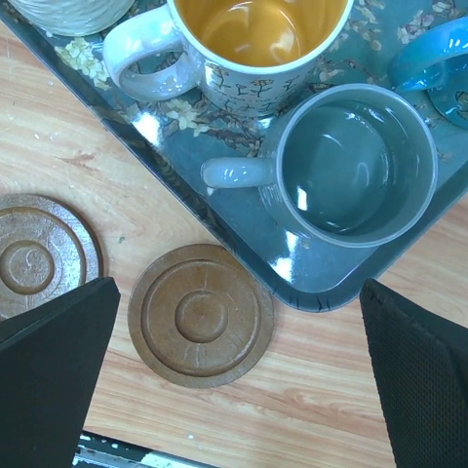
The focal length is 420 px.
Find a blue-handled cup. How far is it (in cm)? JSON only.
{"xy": [341, 171], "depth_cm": 31.2}
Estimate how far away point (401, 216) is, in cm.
24.7
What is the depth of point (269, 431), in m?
0.333
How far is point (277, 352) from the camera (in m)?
0.328
